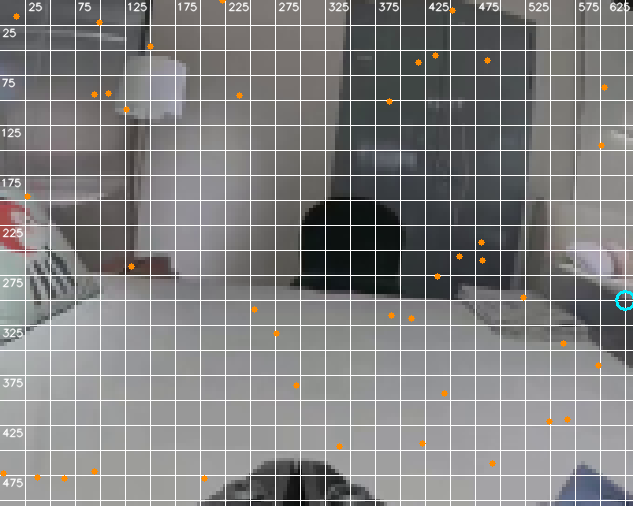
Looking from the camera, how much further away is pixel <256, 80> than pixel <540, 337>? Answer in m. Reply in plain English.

Looks like 1.62 m.

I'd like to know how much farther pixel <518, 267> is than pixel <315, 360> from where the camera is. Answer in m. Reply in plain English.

Around 2.18 m, I think.

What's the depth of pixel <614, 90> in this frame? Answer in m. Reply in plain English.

I'd estimate 2.73 m.

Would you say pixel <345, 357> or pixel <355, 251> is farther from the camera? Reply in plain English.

pixel <355, 251>

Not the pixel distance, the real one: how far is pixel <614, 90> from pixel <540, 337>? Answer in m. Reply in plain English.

That's roughly 2.96 m.

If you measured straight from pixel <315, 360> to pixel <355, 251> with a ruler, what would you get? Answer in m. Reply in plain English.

Best guess: 1.17 m.

